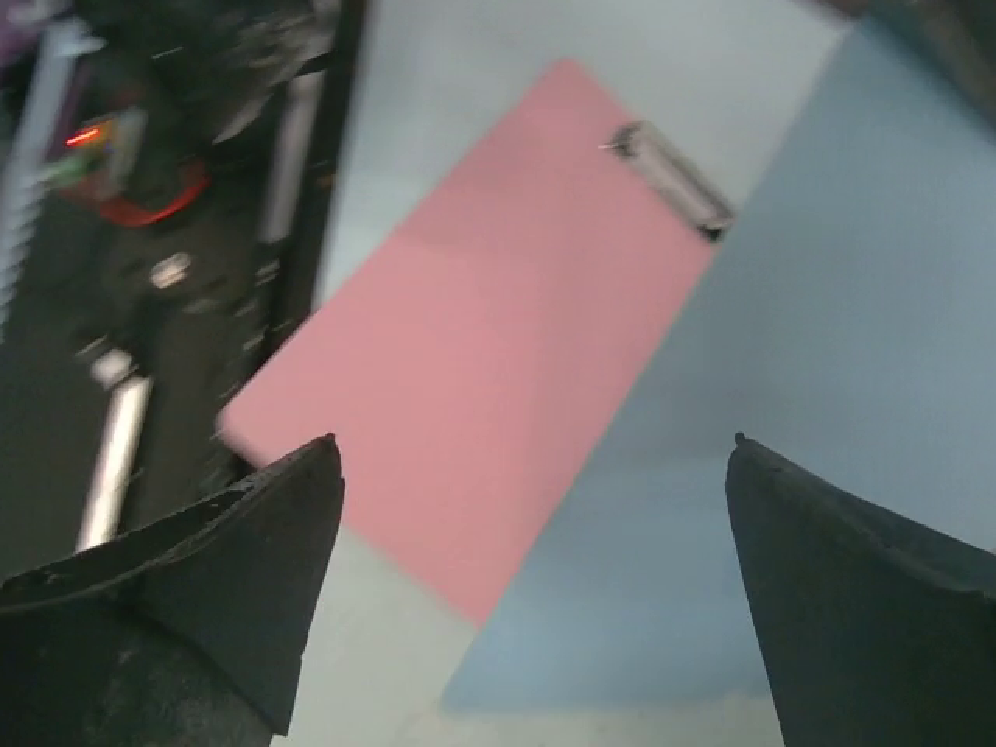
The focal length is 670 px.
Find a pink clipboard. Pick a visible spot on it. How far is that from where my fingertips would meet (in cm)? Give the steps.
Where the fingertips would meet: pixel (533, 450), depth ≈ 14.9 cm
Pink clipboard: pixel (498, 343), depth ≈ 39.6 cm
Ahead = object depth - fingertip depth = 39.6 - 14.9 = 24.7 cm
Right of the fingertips ≈ -2.3 cm
Down from the fingertips ≈ -3.5 cm
Straight-line distance = √(ahead² + right² + down²) = √(24.7² + (-2.3)² + (-3.5)²) = 25.1 cm
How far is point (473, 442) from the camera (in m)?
0.384
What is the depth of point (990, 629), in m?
0.062
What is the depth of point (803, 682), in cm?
10.6
